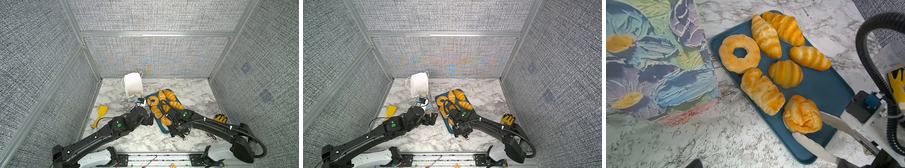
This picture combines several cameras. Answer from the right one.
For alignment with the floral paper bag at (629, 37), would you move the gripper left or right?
Left

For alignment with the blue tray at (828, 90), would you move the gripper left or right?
Right

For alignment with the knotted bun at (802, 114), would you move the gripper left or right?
Right

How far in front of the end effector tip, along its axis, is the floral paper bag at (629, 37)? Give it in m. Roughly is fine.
Roughly 0.05 meters

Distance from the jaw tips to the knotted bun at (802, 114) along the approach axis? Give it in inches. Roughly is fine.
Roughly 7 inches

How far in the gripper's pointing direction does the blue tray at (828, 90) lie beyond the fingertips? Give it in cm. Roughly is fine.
Roughly 29 centimeters

